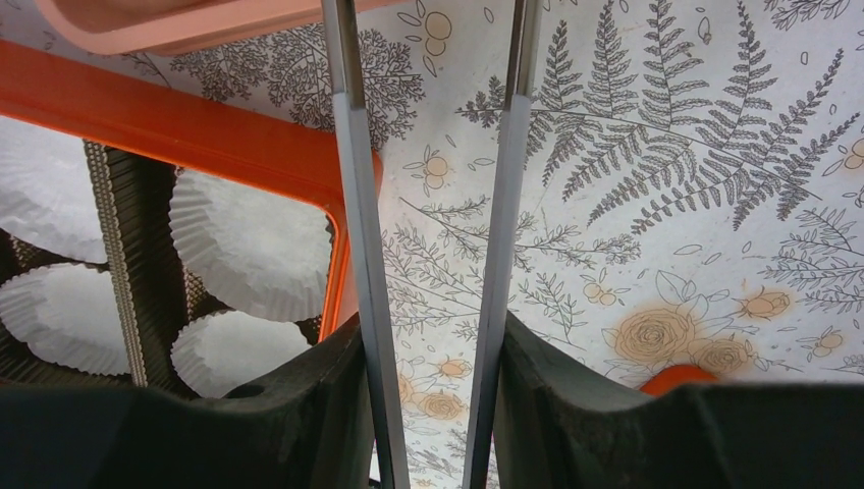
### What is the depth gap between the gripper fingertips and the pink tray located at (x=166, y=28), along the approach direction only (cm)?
~8cm

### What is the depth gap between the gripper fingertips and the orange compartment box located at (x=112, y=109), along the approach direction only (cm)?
~7cm

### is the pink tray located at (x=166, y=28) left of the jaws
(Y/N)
Y

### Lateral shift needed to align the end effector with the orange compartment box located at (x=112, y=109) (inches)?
Left: 5in

